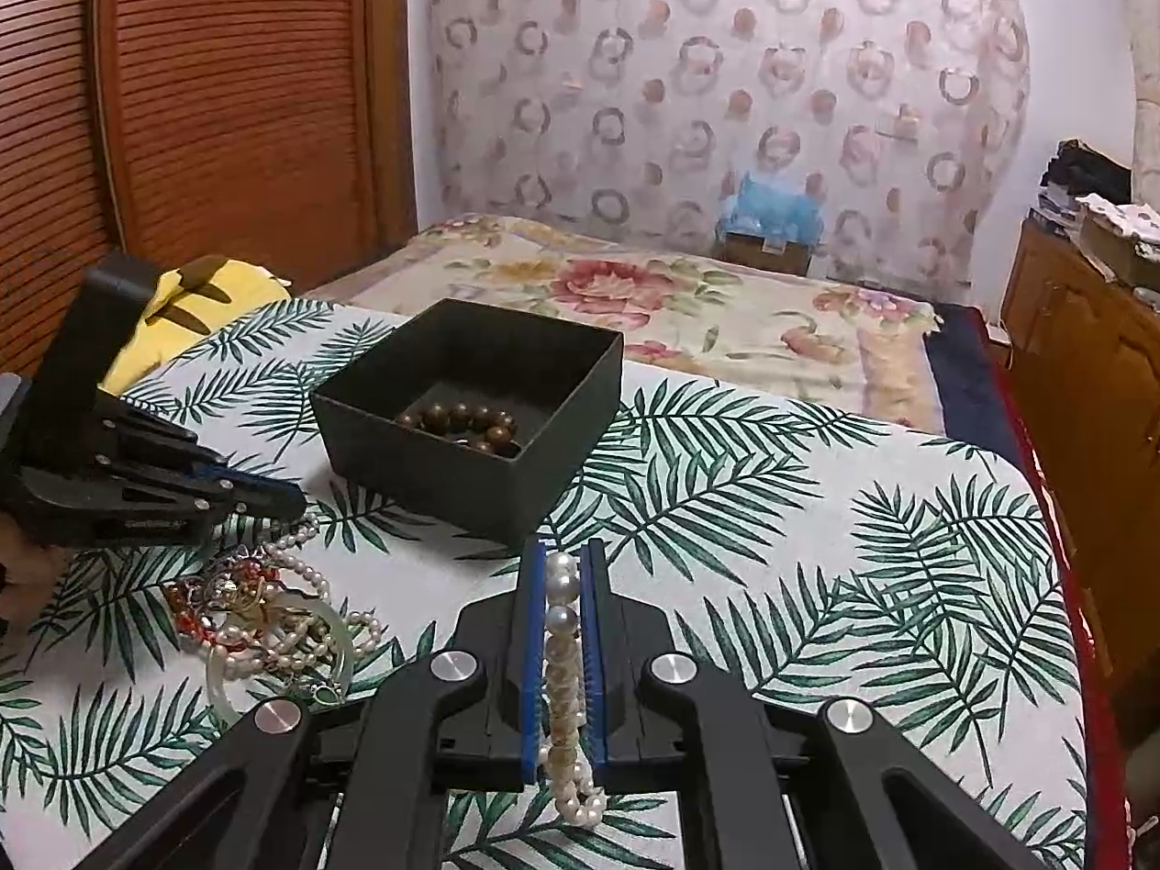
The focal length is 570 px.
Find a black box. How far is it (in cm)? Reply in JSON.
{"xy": [547, 372], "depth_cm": 35.0}
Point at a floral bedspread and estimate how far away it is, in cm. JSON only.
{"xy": [842, 347], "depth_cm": 104.1}
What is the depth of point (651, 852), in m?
0.148
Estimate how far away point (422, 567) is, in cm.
25.6
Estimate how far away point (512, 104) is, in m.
2.001
